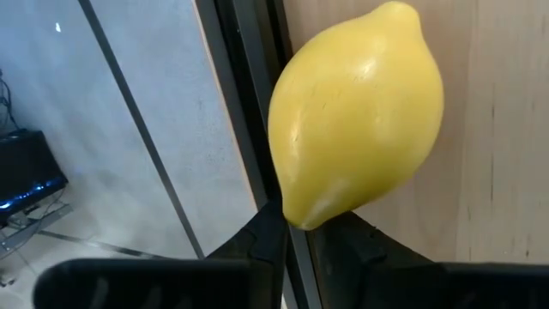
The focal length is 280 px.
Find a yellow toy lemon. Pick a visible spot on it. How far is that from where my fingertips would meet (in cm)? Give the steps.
Where the fingertips would meet: pixel (302, 205), depth ~ 11.0 cm
Yellow toy lemon: pixel (356, 112), depth ~ 6.9 cm
Ahead = object depth - fingertip depth = 6.9 - 11.0 = -4.1 cm
Right of the fingertips ~ 1.0 cm
Down from the fingertips ~ -3.0 cm
Straight-line distance = sqrt(ahead**2 + right**2 + down**2) = sqrt((-4.1)**2 + 1.0**2 + (-3.0)**2) = 5.2 cm
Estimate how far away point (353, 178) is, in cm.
7.6
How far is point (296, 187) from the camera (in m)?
0.081
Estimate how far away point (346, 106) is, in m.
0.069
